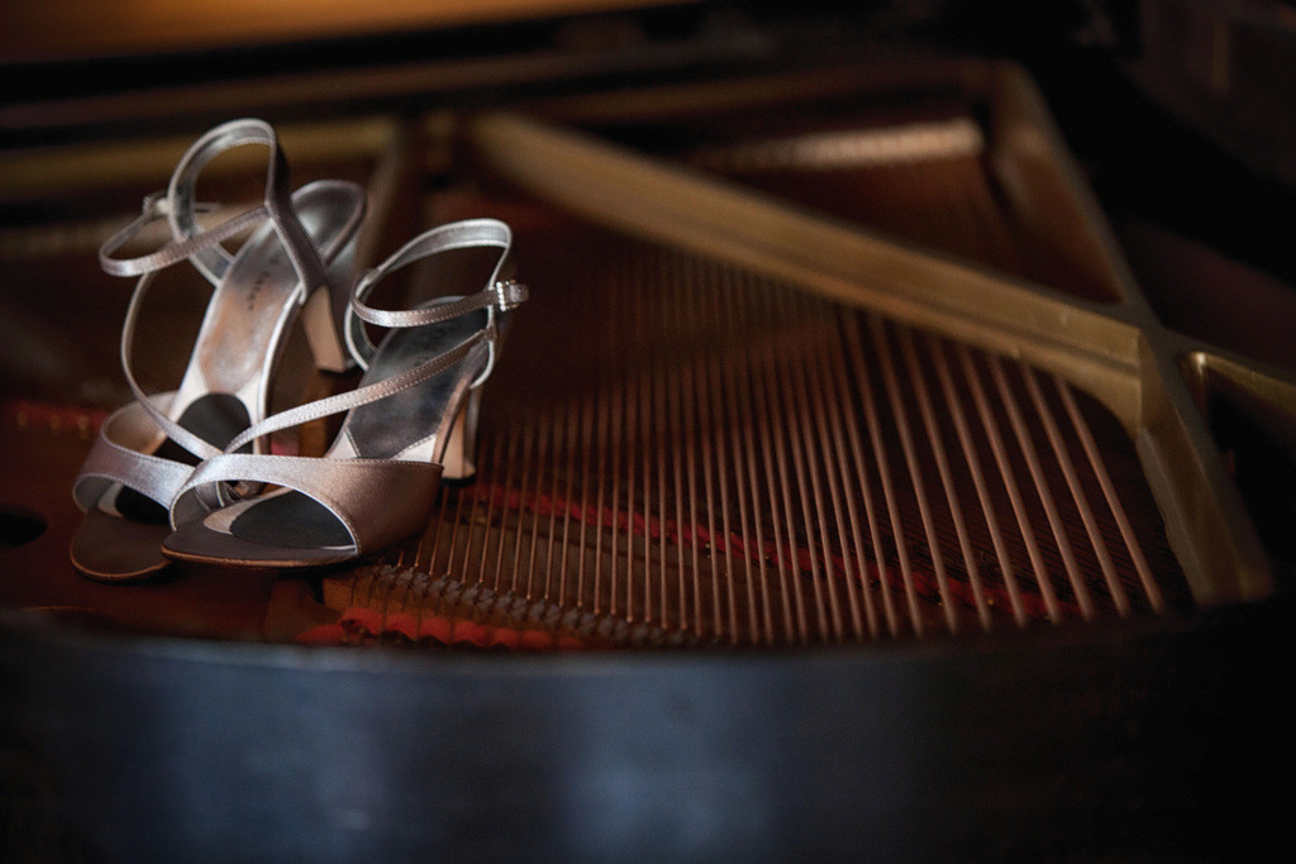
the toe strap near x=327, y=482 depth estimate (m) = 0.441
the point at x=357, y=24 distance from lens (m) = 0.678
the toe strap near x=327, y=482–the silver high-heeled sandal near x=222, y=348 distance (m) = 0.109
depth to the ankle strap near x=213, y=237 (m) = 0.488
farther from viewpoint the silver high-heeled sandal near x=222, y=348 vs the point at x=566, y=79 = point at x=566, y=79
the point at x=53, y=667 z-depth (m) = 0.347
